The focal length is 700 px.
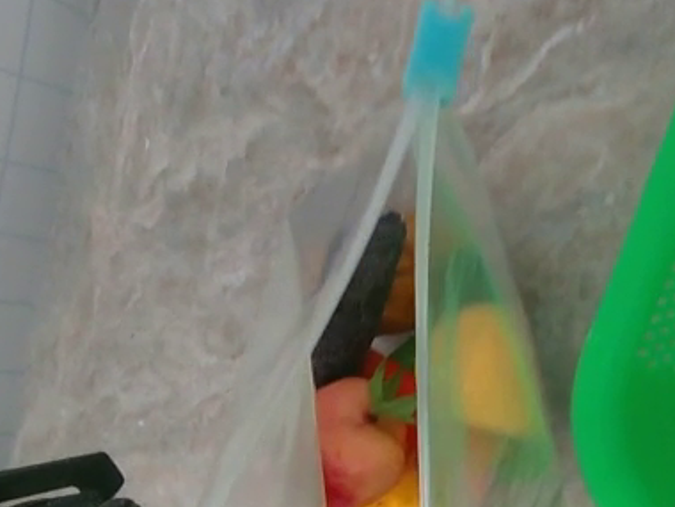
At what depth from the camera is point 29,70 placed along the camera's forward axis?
28.14 inches

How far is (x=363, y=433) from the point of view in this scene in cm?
30.6

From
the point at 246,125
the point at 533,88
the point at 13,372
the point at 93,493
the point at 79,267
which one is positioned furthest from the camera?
the point at 13,372

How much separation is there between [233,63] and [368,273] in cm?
29.3

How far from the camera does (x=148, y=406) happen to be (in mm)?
561

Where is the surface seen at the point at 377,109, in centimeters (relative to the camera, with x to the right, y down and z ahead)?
(2.7, -9.5, 46.2)

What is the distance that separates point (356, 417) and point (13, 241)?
1.740ft

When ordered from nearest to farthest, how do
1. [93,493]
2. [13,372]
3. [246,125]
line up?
[93,493]
[246,125]
[13,372]

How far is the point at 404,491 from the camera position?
33.4 cm

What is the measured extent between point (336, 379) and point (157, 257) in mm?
292

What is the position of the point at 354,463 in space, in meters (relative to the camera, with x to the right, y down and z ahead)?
(0.007, 0.091, 0.299)

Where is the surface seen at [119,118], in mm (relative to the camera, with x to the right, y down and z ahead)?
(-191, -119, 635)

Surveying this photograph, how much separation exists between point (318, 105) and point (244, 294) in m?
0.14

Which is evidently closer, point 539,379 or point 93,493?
point 93,493

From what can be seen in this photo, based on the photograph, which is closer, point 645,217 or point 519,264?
point 645,217

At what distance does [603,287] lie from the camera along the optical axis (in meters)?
0.35

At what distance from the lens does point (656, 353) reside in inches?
10.56

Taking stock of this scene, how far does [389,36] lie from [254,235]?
0.17m

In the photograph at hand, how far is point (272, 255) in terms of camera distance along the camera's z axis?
50.2cm

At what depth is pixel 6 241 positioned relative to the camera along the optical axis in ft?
2.33

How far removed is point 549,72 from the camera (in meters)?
0.39

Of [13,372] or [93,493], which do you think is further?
[13,372]

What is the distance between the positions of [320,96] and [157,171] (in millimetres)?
175
